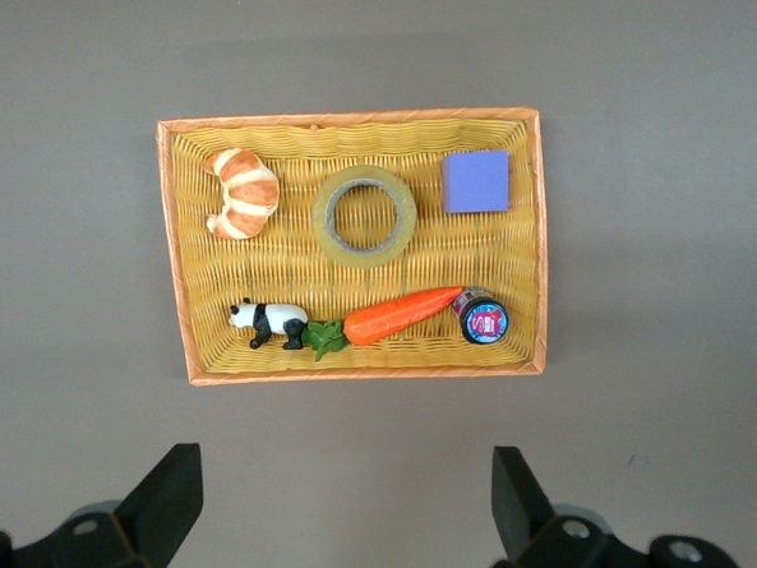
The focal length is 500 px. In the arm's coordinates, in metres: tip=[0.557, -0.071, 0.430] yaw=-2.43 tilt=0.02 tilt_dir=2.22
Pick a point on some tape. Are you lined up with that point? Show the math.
Tape: pixel (322, 218)
Where the gripper would land: (370, 300)
Error right in the picture: about -0.049 m
Error up in the picture: about 0.096 m
Picture right, in the arm's axes = (cos(yaw), sin(yaw)) = (cos(-2.43), sin(-2.43)) = (-0.757, -0.653)
Picture up, in the arm's axes = (-sin(yaw), cos(yaw)) = (0.653, -0.757)
Move = error right * picture right + error up * picture up = -0.049 * (-0.757, -0.653) + 0.096 * (0.653, -0.757) = (0.100, -0.041) m
New position = tip + move = (0.557, -0.071) + (0.100, -0.041) = (0.657, -0.112) m
Length of the move = sqrt(0.100^2 + (-0.041)^2) = 0.108 m
Lined up (within 0.02 m)? 0.108 >= 0.02, so no
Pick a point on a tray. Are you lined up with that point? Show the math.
Tray: pixel (347, 373)
Where the gripper would land: (370, 300)
Error right in the picture: about -0.026 m
Error up in the picture: about -0.073 m
Picture right, in the arm's axes = (cos(yaw), sin(yaw)) = (cos(-2.43), sin(-2.43)) = (-0.757, -0.653)
Picture up, in the arm's axes = (-sin(yaw), cos(yaw)) = (0.653, -0.757)
Move = error right * picture right + error up * picture up = -0.026 * (-0.757, -0.653) + (-0.073) * (0.653, -0.757) = (-0.028, 0.072) m
New position = tip + move = (0.557, -0.071) + (-0.028, 0.072) = (0.529, 0.001) m
Length of the move = sqrt((-0.028)^2 + 0.072^2) = 0.077 m
Lined up (within 0.02 m)? 0.077 >= 0.02, so no
